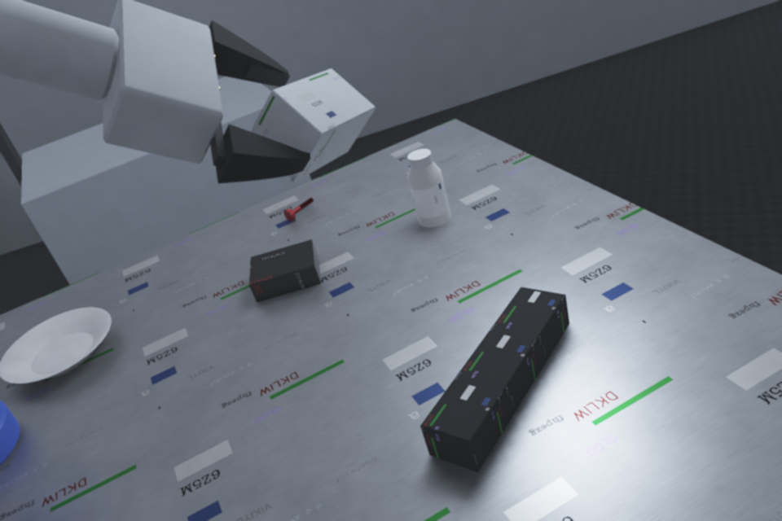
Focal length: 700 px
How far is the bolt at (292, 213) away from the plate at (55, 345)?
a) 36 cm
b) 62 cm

a

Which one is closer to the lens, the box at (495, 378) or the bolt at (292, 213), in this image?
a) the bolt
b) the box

b

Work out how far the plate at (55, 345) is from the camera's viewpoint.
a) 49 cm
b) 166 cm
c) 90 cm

c

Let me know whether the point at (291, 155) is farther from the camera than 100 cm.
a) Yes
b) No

b

